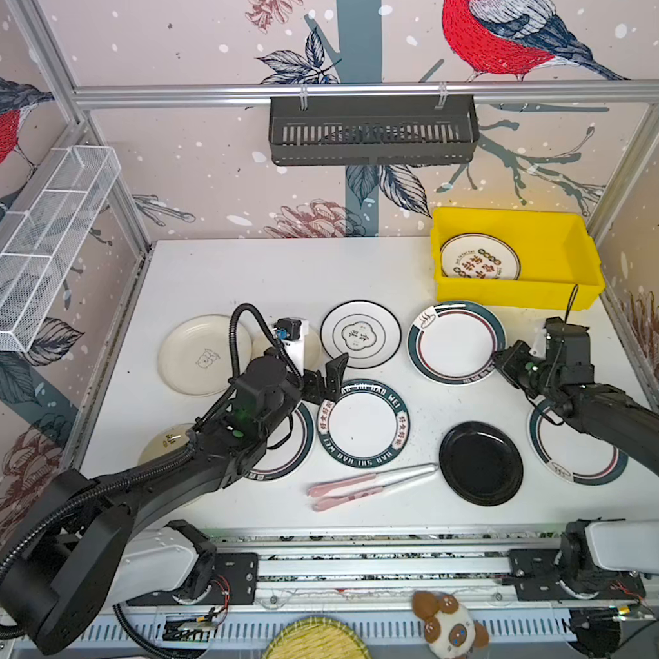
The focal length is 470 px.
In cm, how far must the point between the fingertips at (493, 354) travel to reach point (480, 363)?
3.2
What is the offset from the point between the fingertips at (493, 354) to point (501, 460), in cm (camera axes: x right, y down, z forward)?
-0.8, 18.4, -6.9
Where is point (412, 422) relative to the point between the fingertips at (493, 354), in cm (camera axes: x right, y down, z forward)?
-16.6, 12.7, -2.7
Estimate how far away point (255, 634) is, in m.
0.703
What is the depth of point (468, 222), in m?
1.221
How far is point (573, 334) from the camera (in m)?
0.715
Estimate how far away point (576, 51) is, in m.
0.932
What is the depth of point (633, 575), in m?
0.744
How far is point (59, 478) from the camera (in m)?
0.454
